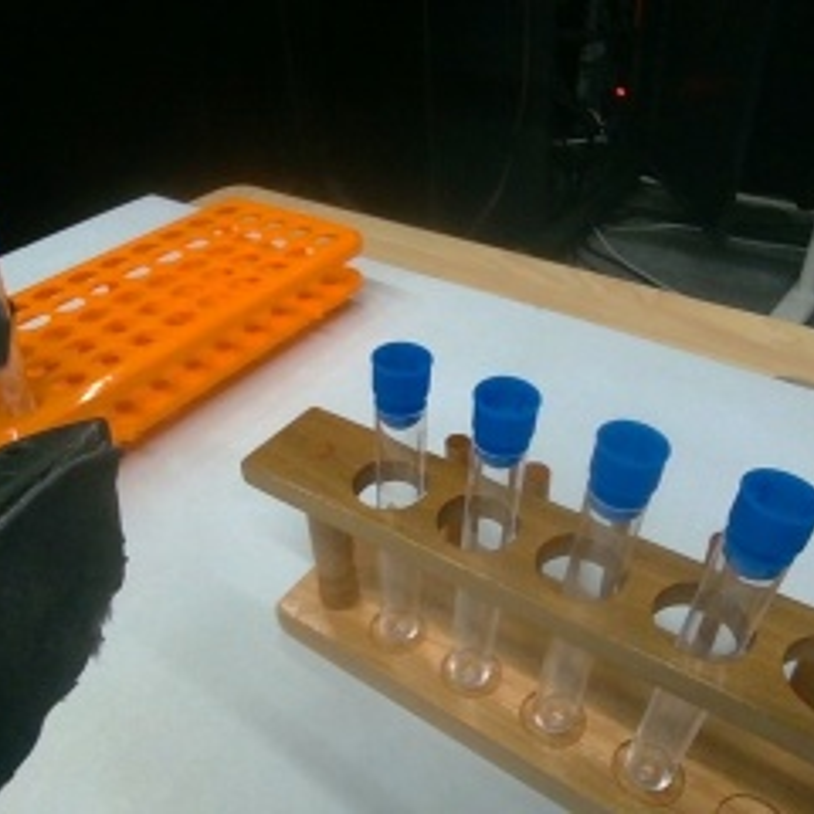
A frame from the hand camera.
<question>Give the true size of the blue screw cap near 781,507 along its longest axis. Tell me briefly.</question>
<answer>Best guess, 0.9 inches.</answer>
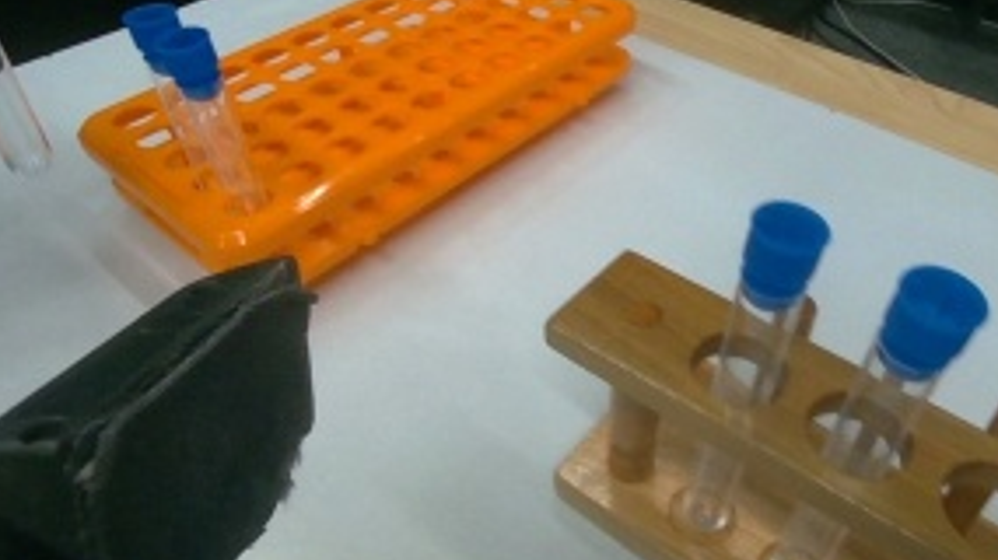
<question>Give the true size of the blue cap near 789,229 along its longest axis. Tell me briefly.</question>
<answer>Best guess, 0.9 inches.</answer>
